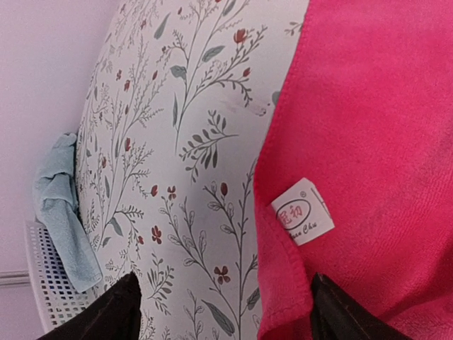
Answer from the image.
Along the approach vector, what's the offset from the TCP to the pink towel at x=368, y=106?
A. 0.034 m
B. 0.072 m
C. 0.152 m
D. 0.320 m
A
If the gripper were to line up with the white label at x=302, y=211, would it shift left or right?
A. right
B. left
A
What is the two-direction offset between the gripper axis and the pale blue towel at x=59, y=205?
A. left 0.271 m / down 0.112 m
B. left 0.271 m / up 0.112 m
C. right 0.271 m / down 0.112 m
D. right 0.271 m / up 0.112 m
A
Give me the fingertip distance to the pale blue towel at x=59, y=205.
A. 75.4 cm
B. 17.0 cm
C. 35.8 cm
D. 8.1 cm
C
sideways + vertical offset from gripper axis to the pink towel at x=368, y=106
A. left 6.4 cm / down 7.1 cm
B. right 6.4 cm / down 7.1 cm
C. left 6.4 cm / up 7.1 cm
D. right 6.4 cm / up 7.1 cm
D
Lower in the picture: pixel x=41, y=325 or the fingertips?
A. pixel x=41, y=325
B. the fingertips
A
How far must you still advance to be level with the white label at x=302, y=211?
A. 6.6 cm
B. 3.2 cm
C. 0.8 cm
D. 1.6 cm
B
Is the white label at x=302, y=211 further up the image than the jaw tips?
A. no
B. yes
B
